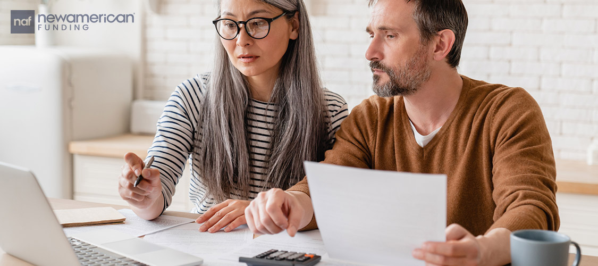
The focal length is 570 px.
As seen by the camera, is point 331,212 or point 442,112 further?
point 442,112

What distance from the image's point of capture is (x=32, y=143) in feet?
10.2

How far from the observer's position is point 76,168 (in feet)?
10.3

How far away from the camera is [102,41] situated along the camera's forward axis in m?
3.49

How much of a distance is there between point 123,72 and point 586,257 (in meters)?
2.78

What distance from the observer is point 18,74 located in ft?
10.0

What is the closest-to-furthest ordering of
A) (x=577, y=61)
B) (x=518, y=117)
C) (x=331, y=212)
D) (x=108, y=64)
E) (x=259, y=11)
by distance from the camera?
1. (x=331, y=212)
2. (x=518, y=117)
3. (x=259, y=11)
4. (x=577, y=61)
5. (x=108, y=64)

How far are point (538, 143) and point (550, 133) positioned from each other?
5.31 feet

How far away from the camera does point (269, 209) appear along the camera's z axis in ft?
3.98

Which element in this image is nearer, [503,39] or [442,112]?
[442,112]

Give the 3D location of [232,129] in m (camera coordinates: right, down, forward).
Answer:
(-0.21, -0.01, 1.82)

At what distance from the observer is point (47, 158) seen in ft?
10.1

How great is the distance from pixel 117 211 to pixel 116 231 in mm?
223

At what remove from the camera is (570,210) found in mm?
2400

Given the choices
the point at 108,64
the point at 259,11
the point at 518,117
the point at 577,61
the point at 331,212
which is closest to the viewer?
the point at 331,212

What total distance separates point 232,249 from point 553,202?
0.73 metres

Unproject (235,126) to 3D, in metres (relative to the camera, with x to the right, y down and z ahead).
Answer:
(-0.20, -0.02, 1.81)

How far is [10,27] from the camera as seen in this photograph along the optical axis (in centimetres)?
341

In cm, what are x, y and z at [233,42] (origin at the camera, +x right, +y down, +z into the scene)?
(-20, -28, 173)

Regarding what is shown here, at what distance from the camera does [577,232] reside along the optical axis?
2.41 m

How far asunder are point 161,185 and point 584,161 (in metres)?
2.15

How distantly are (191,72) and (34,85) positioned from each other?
87 cm

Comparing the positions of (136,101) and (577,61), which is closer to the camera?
(577,61)
